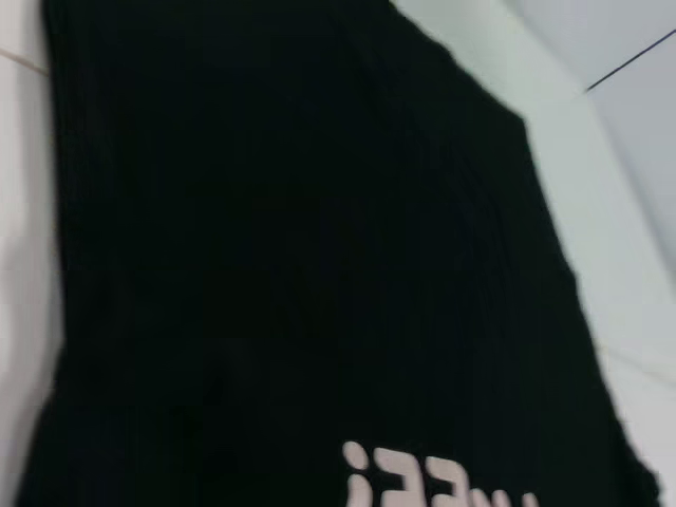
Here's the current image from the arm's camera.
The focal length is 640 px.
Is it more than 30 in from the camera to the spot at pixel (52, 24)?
Nope.

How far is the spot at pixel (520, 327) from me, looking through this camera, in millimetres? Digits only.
485

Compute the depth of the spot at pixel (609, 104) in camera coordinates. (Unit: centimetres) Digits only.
105.1

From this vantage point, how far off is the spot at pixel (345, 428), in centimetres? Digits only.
30.3

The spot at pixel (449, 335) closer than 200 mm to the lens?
Nope.

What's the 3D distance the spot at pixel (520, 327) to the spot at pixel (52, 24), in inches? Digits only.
14.4

